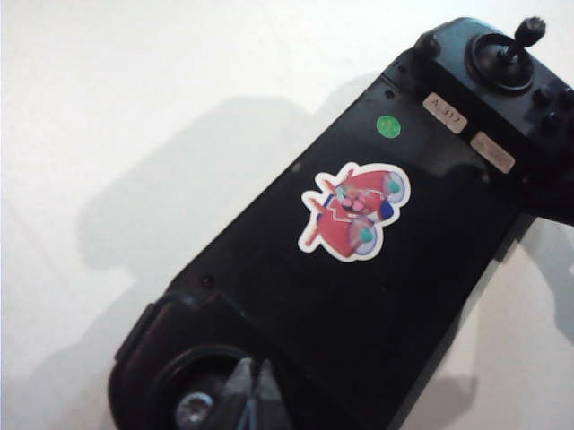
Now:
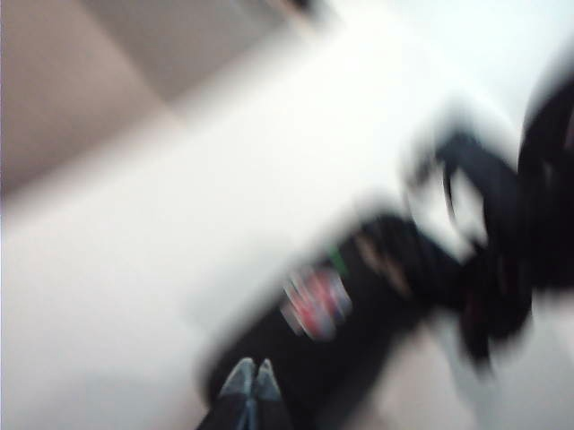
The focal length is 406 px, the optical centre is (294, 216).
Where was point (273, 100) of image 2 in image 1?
out of view
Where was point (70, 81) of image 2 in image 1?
out of view
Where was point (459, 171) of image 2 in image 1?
moved
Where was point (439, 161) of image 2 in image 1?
moved
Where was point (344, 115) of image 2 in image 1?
out of view
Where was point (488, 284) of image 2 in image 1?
out of view
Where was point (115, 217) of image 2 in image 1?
out of view
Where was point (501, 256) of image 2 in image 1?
moved
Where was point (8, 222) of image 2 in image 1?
out of view
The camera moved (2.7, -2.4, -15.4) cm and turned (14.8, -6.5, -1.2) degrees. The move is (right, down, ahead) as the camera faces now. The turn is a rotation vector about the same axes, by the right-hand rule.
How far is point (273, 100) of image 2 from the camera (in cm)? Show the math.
Same point in image 1: out of view, so can't triangulate
Estimated depth ≈ 39.5 cm
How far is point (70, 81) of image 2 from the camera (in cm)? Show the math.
Same point in image 1: out of view, so can't triangulate
Estimated depth ≈ 100.1 cm
